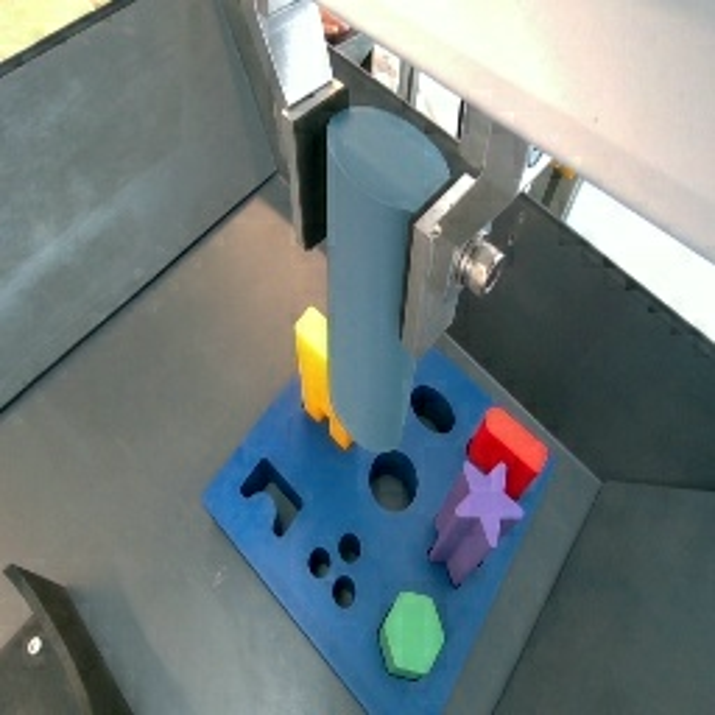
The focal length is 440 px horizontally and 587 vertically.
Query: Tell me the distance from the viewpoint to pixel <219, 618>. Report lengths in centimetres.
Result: ~38.5 centimetres.
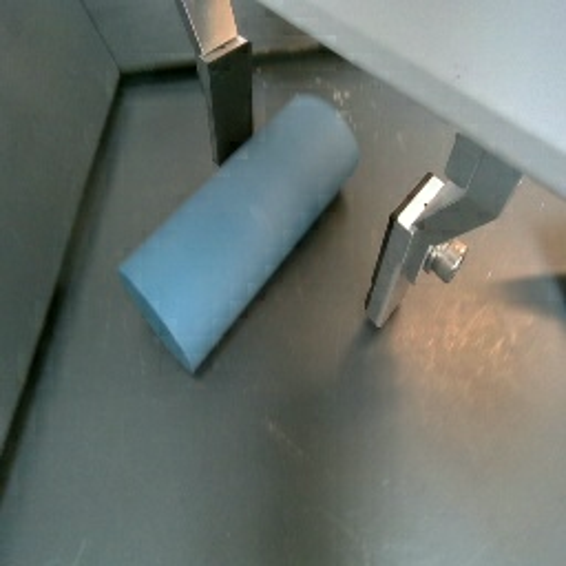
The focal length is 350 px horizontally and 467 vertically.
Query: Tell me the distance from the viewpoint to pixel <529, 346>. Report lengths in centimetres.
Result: ~12.7 centimetres.
